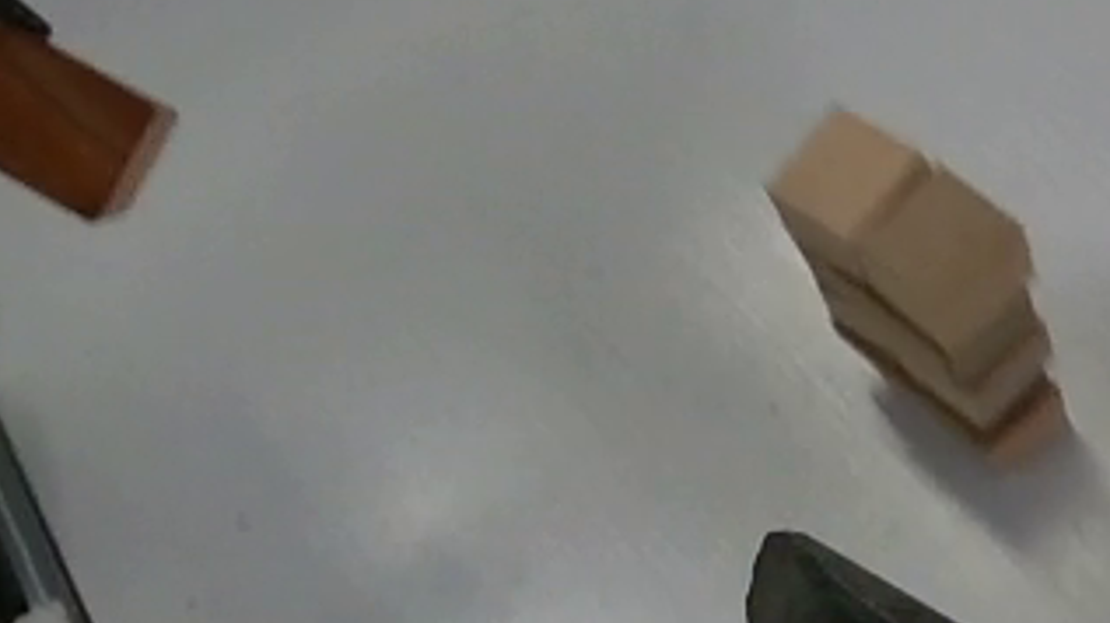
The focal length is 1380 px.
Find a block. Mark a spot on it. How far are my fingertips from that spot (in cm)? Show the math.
Where the fingertips would meet: pixel (353, 556), depth ≈ 14.9 cm
Block: pixel (845, 180), depth ≈ 35.6 cm
Ahead = object depth - fingertip depth = 35.6 - 14.9 = 20.7 cm
Right of the fingertips ≈ 12.0 cm
Down from the fingertips ≈ -7.2 cm
Straight-line distance = sqrt(ahead^2 + right^2 + down^2) = sqrt(20.7^2 + 12.0^2 + (-7.2)^2) = 25.0 cm
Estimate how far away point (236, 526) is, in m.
0.58
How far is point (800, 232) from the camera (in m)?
0.38
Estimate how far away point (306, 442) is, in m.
0.58
